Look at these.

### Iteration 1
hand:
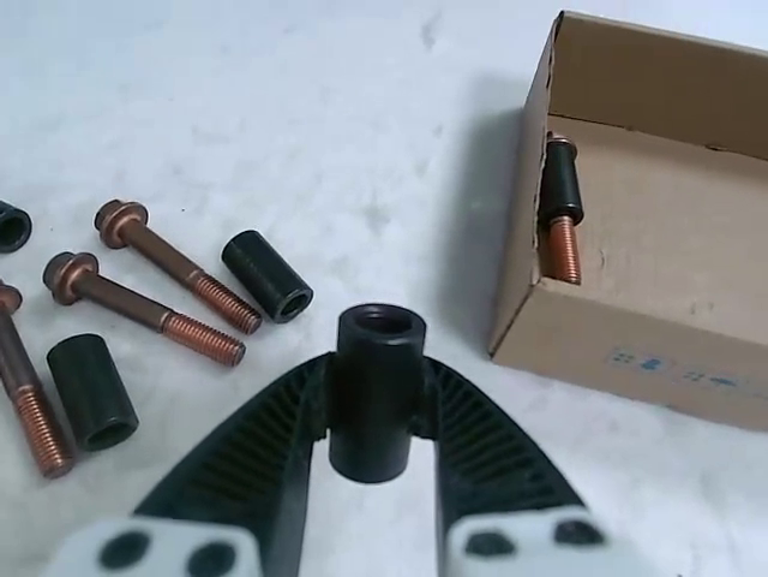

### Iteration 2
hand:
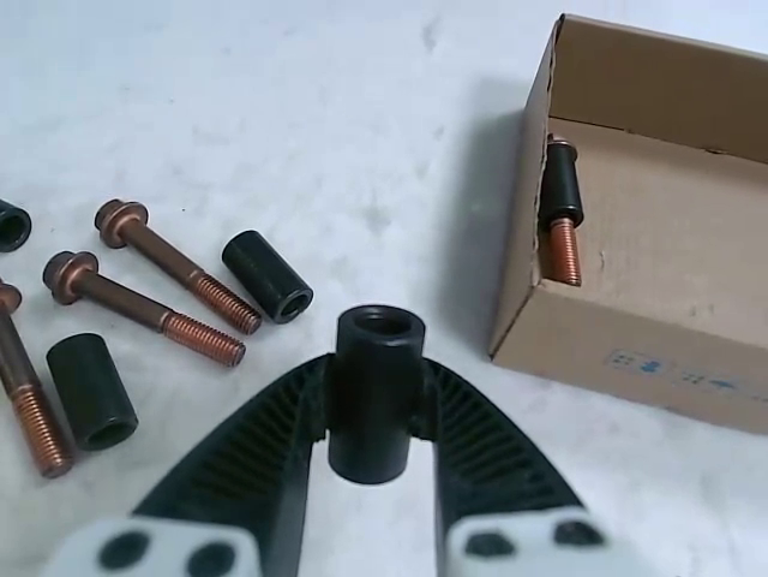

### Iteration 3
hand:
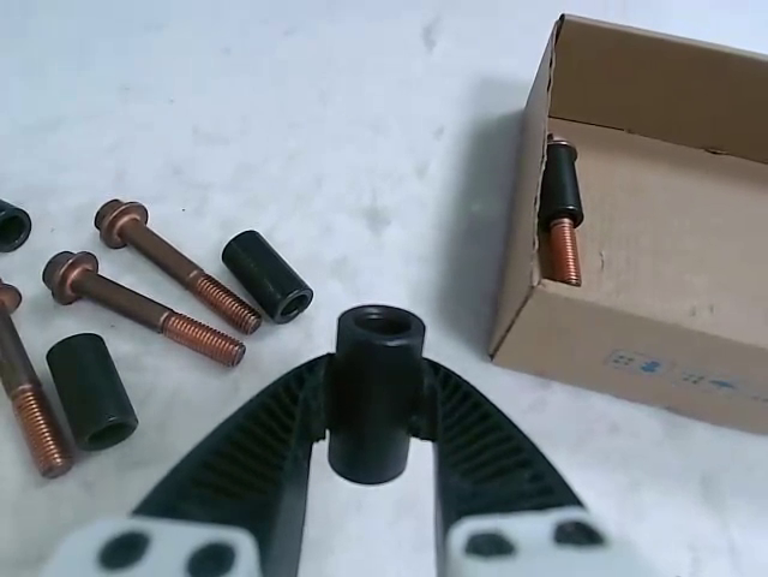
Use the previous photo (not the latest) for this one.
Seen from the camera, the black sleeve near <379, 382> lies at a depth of eleven centimetres.
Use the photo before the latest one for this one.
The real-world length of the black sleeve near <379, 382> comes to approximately four centimetres.
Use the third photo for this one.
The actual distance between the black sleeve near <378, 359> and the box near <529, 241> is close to seven centimetres.
